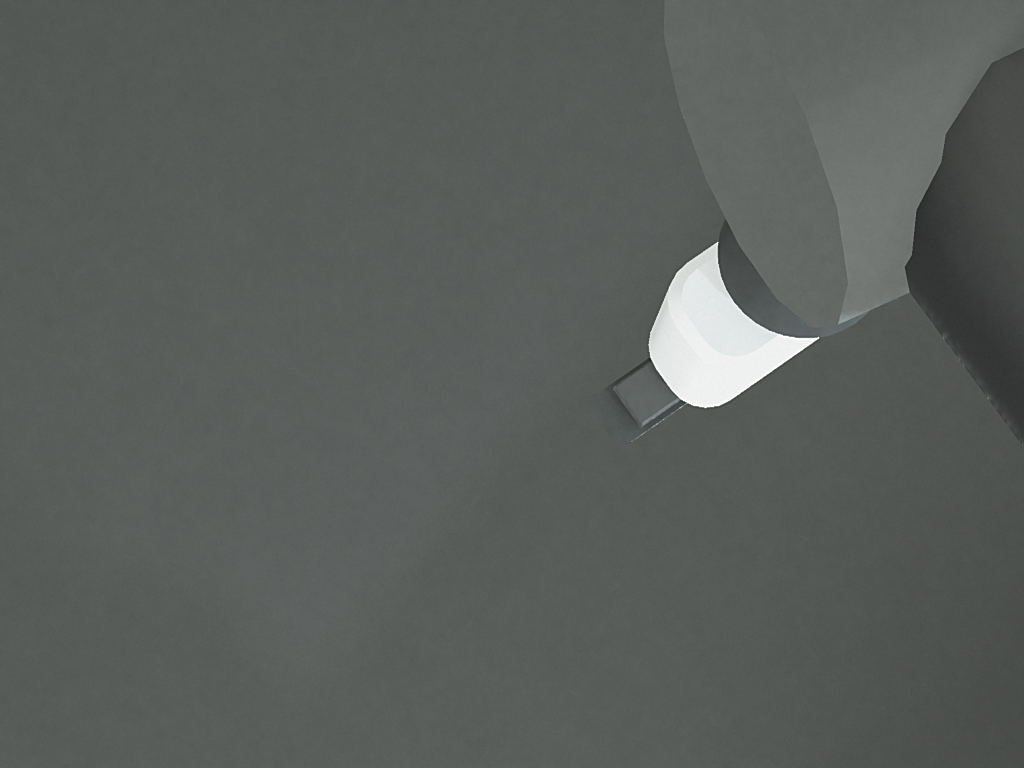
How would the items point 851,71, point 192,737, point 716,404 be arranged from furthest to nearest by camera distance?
1. point 192,737
2. point 716,404
3. point 851,71

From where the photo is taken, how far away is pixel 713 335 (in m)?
0.353

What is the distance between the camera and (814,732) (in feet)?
4.407

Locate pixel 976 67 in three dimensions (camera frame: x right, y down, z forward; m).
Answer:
(0.066, -0.045, 0.210)

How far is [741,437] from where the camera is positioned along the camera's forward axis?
140.2 centimetres

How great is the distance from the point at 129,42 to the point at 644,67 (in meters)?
0.518

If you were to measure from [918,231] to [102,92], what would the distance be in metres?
1.374

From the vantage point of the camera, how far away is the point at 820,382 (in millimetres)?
1413

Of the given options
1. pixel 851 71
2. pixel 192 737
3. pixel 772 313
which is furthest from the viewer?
pixel 192 737

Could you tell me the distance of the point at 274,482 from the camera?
54.91 inches

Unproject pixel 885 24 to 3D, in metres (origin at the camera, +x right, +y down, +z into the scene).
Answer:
(0.053, -0.051, 0.210)

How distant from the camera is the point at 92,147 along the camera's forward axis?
146.7cm

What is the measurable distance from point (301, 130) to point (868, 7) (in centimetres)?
130.2

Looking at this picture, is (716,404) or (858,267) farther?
(716,404)

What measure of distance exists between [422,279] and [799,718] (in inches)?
21.31

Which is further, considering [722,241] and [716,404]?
[716,404]

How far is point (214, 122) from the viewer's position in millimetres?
1472

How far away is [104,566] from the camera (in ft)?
4.523

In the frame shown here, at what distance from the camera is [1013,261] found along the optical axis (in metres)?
0.202

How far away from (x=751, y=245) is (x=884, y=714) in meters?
1.172

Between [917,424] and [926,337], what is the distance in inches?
3.38

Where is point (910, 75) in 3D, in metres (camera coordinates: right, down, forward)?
(0.056, -0.043, 0.208)

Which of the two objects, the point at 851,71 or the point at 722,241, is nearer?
the point at 851,71
